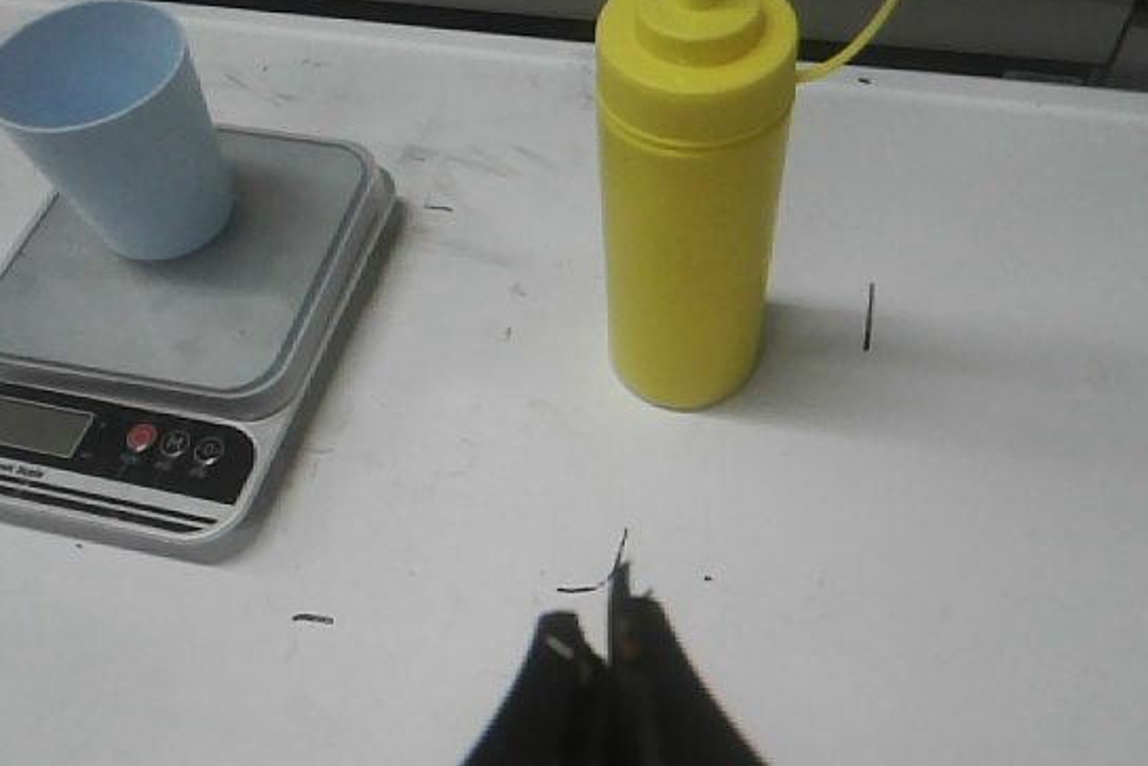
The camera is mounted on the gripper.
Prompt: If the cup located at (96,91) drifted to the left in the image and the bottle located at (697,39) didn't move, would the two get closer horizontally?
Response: no

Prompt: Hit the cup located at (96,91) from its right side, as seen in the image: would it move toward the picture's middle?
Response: no

